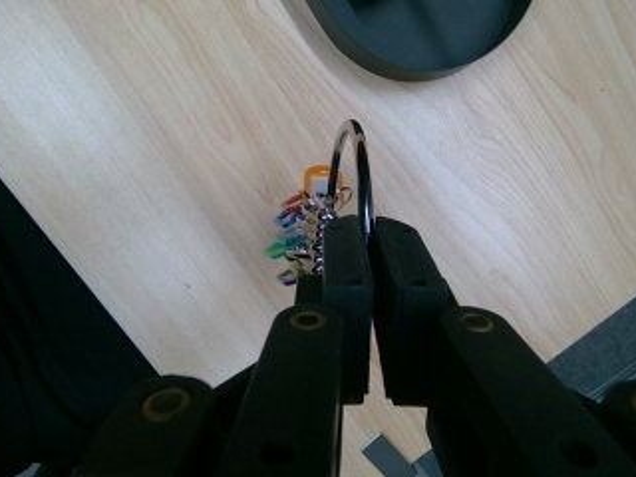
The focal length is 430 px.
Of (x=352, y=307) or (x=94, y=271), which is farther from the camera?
(x=94, y=271)

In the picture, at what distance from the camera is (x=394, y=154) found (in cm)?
30.7

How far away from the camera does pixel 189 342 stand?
0.308 m

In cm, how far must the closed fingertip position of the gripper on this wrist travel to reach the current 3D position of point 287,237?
19.4

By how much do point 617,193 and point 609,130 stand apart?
0.163 ft

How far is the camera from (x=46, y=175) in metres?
0.286

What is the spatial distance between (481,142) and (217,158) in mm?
189

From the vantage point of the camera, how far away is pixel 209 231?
11.81 inches

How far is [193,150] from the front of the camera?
293 millimetres

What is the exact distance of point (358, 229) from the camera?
0.108 m

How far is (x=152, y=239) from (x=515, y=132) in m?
0.271

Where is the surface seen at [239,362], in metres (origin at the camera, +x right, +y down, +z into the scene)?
(-0.056, 0.090, 0.313)

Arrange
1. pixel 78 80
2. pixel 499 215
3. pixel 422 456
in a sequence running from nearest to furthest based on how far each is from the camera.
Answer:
pixel 78 80, pixel 499 215, pixel 422 456

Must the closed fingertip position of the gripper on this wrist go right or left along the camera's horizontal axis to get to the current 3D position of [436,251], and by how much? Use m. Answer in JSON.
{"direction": "right", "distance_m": 0.076}

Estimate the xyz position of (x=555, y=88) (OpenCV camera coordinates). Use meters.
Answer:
(0.176, -0.111, 0.313)

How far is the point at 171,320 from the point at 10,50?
0.200 m

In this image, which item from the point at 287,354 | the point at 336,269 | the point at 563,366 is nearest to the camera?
the point at 287,354

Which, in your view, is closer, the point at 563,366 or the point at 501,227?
the point at 501,227

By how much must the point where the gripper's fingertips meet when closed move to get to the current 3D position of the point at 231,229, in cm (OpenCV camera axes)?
(-7.2, -1.3, 18.9)

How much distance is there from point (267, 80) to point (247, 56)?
20 mm

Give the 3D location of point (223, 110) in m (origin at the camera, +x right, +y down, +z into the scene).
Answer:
(-0.063, -0.086, 0.292)

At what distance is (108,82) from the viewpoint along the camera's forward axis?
11.13 inches

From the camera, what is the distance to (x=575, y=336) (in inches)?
13.32

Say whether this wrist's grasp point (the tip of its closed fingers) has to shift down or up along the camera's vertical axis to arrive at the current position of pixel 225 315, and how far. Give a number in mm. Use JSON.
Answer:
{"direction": "down", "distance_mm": 48}

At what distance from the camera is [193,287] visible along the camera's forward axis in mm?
304

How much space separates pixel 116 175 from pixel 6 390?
27.9 cm

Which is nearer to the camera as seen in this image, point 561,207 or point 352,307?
point 352,307
